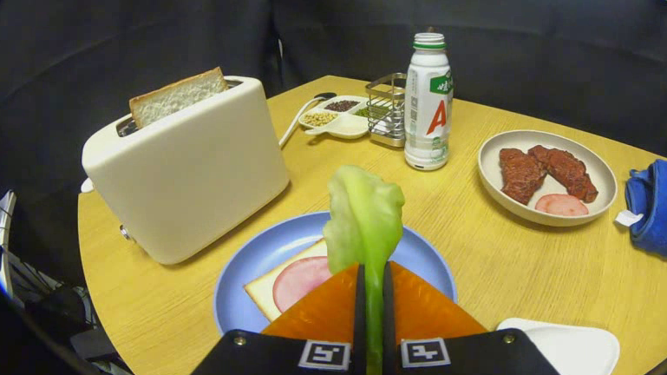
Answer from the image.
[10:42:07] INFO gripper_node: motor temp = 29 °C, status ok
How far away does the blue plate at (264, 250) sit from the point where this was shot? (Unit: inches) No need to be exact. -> 11 inches
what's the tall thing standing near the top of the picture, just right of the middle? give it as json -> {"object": "white bottle"}
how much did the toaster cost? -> can't tell from the photo
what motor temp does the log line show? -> the log shows a motor temp of 29 °c.
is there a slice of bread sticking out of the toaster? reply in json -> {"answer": "yes"}
